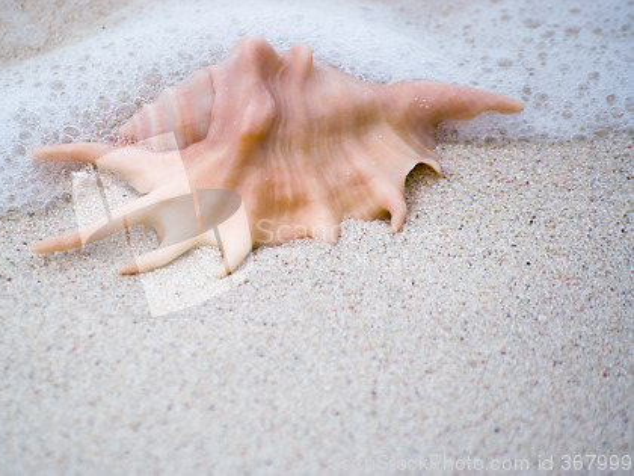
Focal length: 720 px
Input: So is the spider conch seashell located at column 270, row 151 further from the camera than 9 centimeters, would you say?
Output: yes
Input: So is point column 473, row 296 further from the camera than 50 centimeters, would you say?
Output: no
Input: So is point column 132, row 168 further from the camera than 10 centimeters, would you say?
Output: yes
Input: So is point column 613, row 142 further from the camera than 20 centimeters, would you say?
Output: yes
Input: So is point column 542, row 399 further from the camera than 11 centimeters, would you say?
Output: yes
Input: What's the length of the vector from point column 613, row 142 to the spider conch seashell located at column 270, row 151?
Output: approximately 12.1 centimeters
